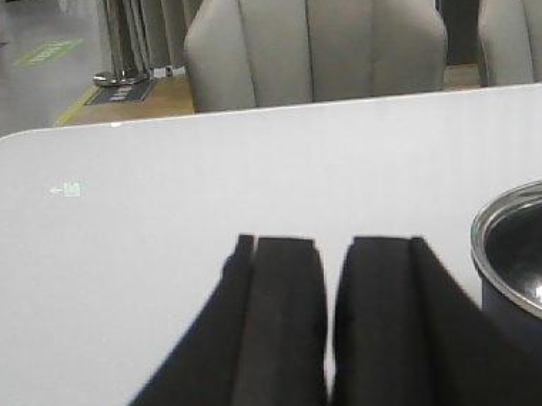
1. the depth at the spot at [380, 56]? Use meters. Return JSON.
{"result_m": 1.28}
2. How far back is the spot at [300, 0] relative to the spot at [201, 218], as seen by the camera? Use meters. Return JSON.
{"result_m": 0.70}
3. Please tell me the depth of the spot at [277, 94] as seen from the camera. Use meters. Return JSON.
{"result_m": 1.34}
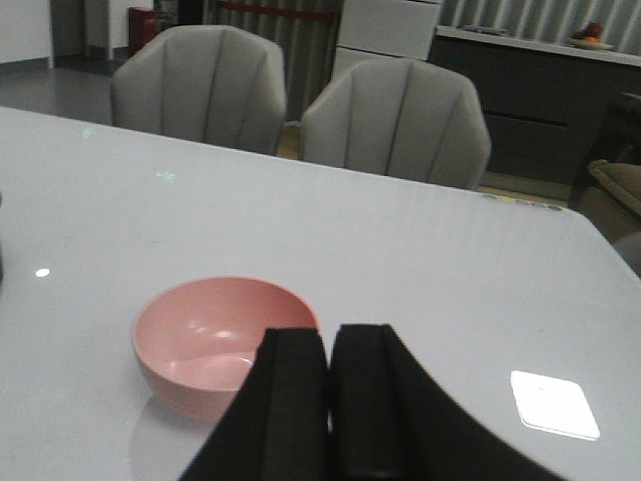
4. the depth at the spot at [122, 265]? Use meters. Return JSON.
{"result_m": 0.52}
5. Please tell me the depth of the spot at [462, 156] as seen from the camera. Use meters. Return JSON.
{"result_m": 1.21}
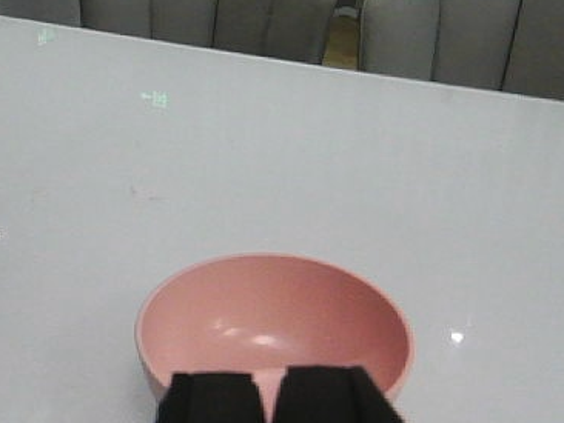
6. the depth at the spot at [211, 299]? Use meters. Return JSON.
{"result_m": 0.41}
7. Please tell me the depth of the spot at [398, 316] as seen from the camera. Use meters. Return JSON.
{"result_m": 0.38}
